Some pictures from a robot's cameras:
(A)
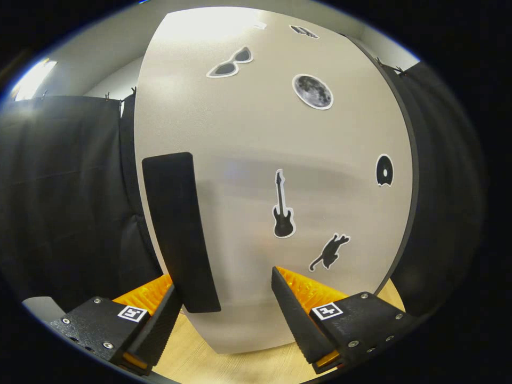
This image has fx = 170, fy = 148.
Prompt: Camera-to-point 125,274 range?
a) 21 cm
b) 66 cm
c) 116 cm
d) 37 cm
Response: b

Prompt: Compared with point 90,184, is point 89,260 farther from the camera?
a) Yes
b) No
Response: b

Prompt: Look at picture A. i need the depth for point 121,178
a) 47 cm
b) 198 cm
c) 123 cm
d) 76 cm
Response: d

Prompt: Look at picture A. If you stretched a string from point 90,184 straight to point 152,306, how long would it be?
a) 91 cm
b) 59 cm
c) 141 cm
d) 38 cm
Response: a

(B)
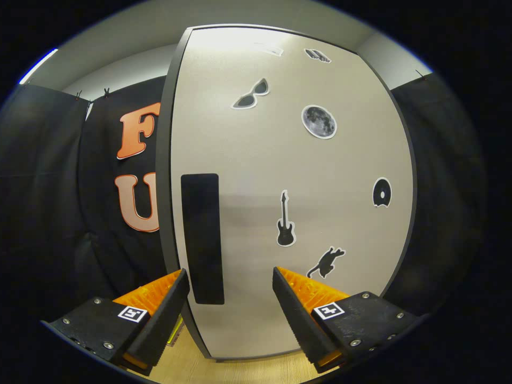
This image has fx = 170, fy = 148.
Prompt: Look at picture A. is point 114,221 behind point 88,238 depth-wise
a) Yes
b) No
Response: a

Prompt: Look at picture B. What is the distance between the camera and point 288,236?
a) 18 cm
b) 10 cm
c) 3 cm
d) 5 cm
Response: a

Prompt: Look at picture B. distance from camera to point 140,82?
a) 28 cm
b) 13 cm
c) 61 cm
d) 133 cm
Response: c

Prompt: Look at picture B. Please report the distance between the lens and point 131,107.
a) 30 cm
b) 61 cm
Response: b

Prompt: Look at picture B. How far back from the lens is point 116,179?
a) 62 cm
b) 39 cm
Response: a

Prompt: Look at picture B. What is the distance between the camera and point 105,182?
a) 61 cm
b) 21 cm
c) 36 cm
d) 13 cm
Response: a

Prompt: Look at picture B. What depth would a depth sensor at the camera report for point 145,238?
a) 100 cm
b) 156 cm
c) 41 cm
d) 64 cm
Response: d

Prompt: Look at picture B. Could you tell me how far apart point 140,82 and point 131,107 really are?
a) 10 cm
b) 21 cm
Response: b

